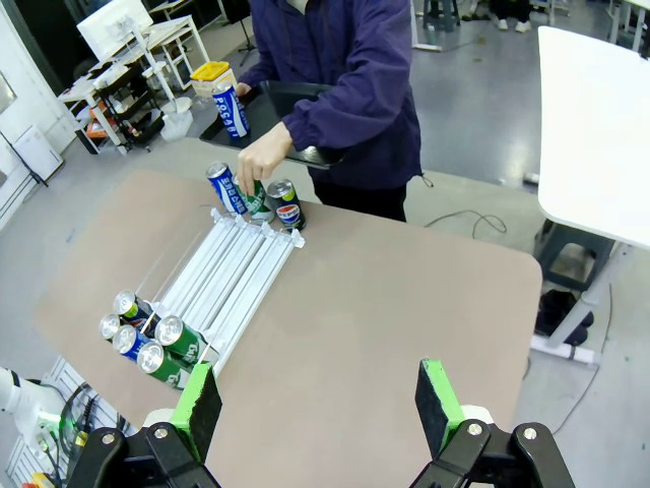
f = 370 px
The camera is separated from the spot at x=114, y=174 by 268.3 cm.
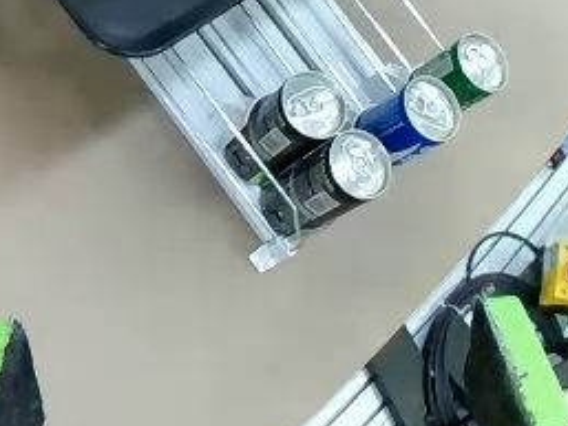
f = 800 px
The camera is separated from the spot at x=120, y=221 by 60.3 cm.
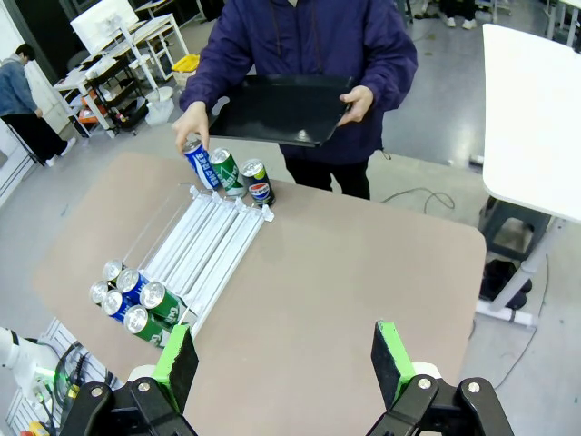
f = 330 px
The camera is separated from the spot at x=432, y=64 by 252.0 cm.
